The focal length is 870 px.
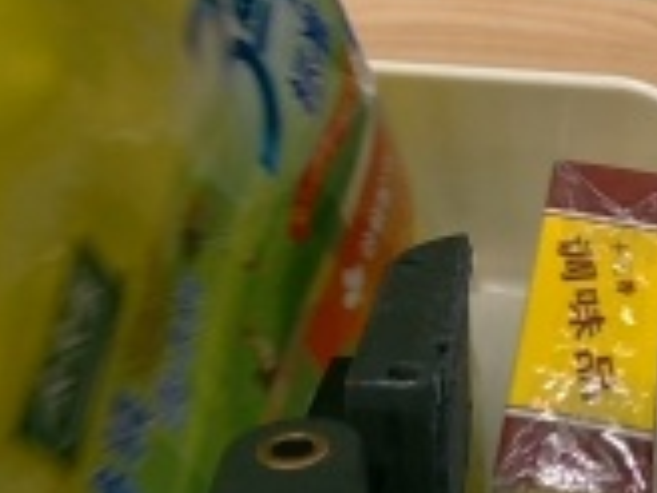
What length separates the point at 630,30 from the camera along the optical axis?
345 mm

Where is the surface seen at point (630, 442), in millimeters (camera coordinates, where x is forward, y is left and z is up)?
(119, -43, -28)

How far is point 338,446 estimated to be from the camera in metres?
0.072

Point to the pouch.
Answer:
(14, 174)

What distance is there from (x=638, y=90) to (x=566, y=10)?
183mm

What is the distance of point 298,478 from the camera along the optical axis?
68 mm

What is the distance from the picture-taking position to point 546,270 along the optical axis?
0.444ft

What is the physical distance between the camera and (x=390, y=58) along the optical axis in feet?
1.207

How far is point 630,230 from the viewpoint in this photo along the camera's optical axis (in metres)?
0.136

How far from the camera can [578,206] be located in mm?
140

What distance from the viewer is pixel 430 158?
0.765 feet

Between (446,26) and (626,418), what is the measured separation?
27.8cm

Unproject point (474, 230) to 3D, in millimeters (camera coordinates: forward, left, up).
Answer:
(253, -43, 5)

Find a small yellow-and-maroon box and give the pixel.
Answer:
(590, 354)
